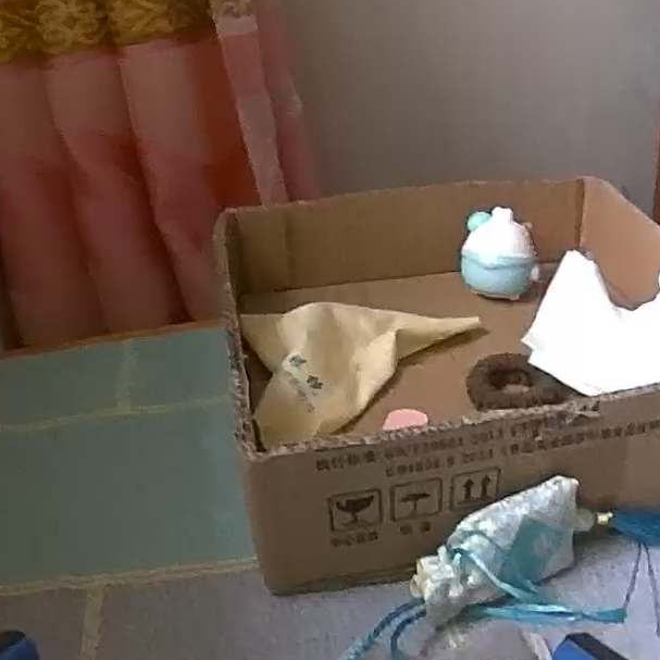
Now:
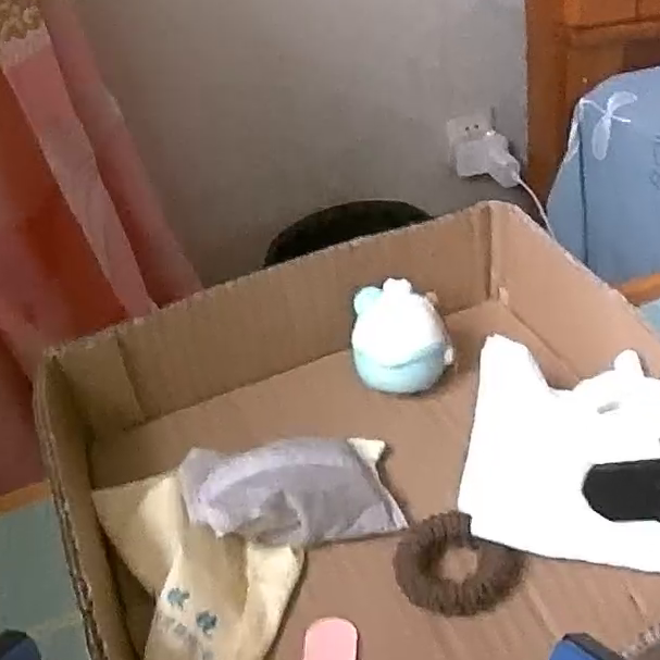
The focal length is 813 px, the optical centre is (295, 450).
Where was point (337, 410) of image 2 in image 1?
[442, 303]
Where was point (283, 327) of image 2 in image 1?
[411, 237]
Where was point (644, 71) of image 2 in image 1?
out of view
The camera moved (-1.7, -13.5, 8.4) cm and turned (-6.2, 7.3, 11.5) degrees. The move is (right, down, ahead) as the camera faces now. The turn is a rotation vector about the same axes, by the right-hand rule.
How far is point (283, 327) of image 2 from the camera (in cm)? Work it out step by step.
In image 1: (411, 237)
Lens distortion: too large to triangulate
Depth ≈ 40.8 cm
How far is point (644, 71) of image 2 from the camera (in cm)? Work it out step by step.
In image 1: out of view, so can't triangulate
Depth ≈ 92.9 cm
